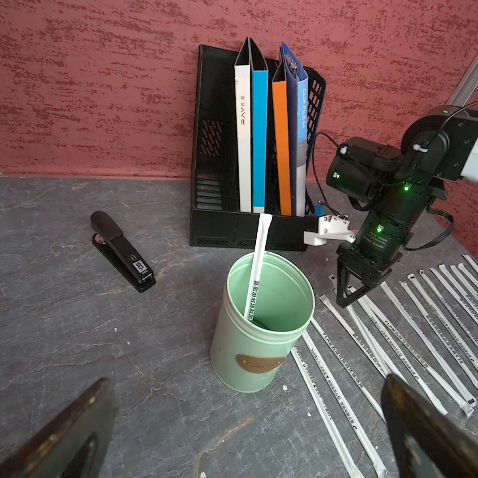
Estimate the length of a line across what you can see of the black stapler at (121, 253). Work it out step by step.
Real size ≈ 14.8 cm
Edges: (91, 217), (149, 287)
Size in the image = √((149 - 91)² + (287 - 217)²) = 91 px
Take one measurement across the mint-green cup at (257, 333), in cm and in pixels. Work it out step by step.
Real size ≈ 17.9 cm
Edges: (239, 391), (282, 257)
Size in the image = √((282 - 239)² + (391 - 257)²) = 141 px
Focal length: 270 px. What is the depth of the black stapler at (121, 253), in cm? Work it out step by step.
Distance from the camera = focal length × real size / size in the image = 270 × 14.8 / 91 = 43.9 cm
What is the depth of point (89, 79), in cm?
52.0
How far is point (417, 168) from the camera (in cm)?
29.3
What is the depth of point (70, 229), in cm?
50.1
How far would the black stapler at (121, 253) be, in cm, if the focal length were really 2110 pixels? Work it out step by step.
Distance from the camera = focal length × real size / size in the image = 2110 × 14.8 / 91 = 343.2 cm
